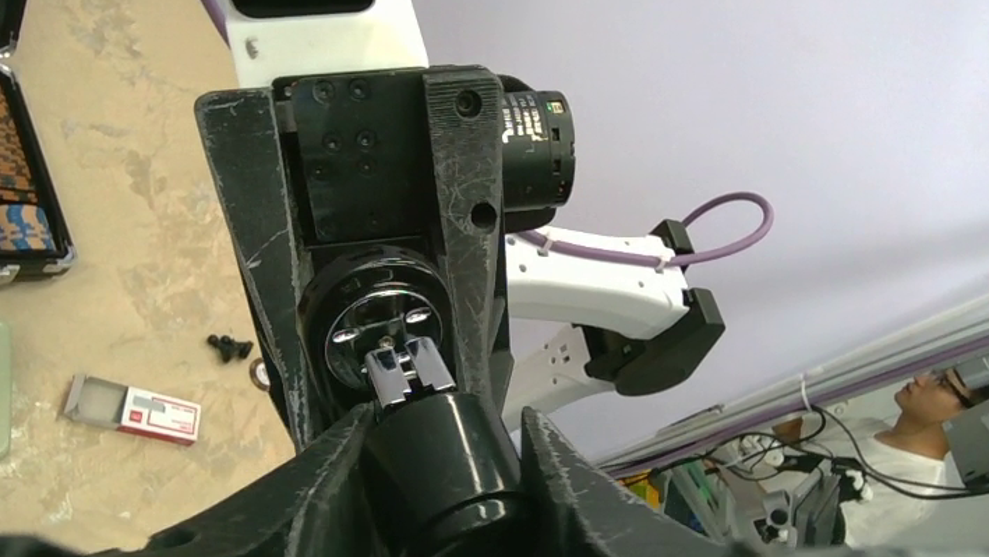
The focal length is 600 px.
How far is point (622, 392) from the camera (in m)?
0.508
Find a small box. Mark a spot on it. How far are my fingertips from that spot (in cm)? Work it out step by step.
Where the fingertips would meet: pixel (451, 416), depth ≈ 14.8 cm
Small box: pixel (106, 404), depth ≈ 51.1 cm
Ahead = object depth - fingertip depth = 51.1 - 14.8 = 36.3 cm
Right of the fingertips ≈ -31.6 cm
Down from the fingertips ≈ 5.0 cm
Distance = √(ahead² + right² + down²) = √(36.3² + (-31.6)² + 5.0²) = 48.4 cm
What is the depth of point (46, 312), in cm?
51.2
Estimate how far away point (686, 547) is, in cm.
6.7
